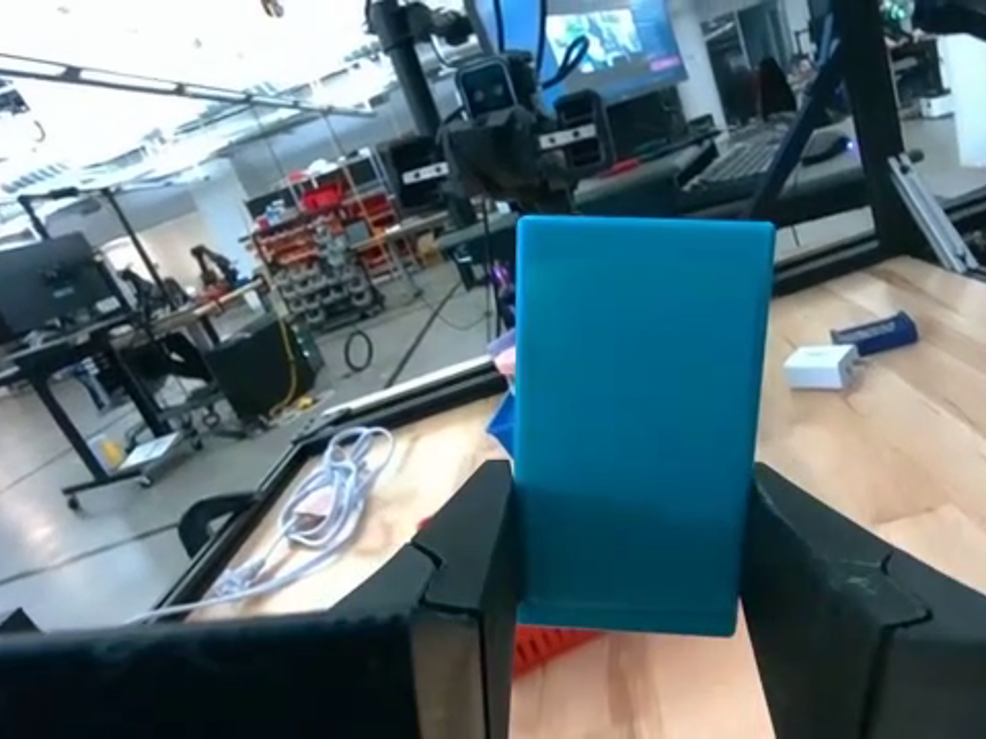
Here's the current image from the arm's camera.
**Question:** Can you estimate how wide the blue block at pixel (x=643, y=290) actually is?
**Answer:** 3.2 cm

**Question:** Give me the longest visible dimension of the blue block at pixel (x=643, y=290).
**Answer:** 5.7 cm

